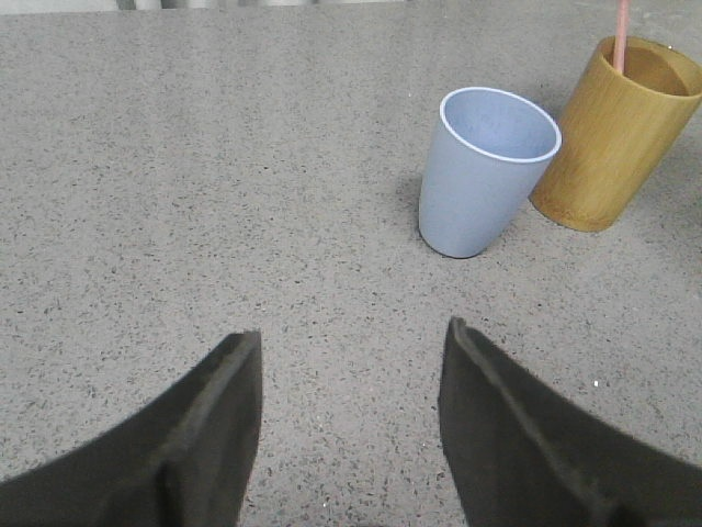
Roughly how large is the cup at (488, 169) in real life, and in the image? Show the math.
Actual span ≈ 11.6 cm
Endpoints: (467, 256), (508, 93)
Span in pixels = sqrt((508 - 467)^2 + (256 - 93)^2) = 168 px
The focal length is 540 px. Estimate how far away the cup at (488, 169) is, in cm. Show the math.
Distance from the camera = focal length * actual span / span in pixels = 540 * 11.6 / 168 = 37.3 cm
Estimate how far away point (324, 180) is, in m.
0.438
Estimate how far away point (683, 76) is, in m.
0.392
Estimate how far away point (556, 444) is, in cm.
7.3
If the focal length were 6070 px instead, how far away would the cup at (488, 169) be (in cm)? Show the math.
Distance from the camera = focal length * actual span / span in pixels = 6070 * 11.6 / 168 = 419.1 cm
